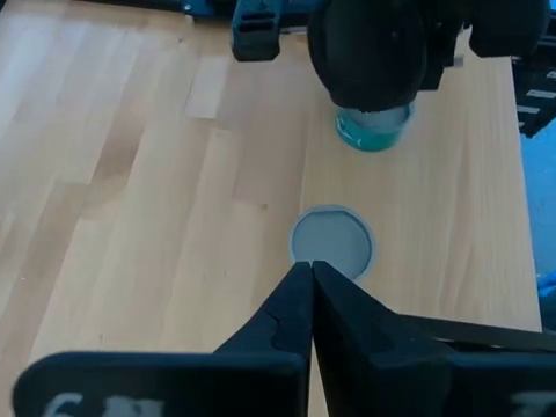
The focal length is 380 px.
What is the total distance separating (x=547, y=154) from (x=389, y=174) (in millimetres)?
1466

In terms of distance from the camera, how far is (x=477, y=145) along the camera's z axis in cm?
34.7

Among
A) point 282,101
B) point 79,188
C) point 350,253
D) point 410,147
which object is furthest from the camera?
point 282,101

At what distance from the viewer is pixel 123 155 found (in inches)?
19.91

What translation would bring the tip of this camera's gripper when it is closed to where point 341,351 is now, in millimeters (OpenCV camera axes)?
(4, 8, -37)

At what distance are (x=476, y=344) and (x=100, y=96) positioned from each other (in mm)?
551

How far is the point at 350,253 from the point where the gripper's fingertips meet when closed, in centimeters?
18.0

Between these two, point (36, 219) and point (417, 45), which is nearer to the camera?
point (417, 45)

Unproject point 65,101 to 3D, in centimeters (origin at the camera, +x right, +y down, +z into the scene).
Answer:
(-30.9, -15.6, 53.7)

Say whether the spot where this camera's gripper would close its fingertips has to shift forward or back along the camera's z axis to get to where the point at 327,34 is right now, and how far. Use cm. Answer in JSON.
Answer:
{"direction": "forward", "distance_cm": 9.7}

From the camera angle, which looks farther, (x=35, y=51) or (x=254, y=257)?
(x=35, y=51)

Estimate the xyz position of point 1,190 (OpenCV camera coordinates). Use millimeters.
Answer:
(-364, -24, 483)

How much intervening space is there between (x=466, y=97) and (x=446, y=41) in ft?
0.55

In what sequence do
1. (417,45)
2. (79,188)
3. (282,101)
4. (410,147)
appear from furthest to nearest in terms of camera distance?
(282,101)
(79,188)
(410,147)
(417,45)

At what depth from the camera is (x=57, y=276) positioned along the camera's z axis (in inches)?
17.47

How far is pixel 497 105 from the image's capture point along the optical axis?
36.3 centimetres

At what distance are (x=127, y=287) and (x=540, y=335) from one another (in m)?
0.40

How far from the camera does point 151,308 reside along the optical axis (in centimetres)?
43.2

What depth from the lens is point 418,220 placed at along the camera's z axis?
0.32 m

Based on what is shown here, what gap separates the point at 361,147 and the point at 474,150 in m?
0.10

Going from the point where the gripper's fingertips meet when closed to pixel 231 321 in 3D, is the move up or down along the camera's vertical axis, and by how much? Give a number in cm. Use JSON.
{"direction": "down", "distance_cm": 11.0}

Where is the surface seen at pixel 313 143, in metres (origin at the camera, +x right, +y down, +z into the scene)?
(0.032, -0.060, 0.347)

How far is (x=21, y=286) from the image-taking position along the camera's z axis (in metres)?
0.44

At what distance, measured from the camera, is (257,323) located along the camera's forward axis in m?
0.07

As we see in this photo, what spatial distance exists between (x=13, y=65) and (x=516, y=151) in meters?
0.68

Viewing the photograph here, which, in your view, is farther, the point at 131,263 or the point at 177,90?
the point at 177,90

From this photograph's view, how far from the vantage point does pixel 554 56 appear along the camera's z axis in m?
0.55
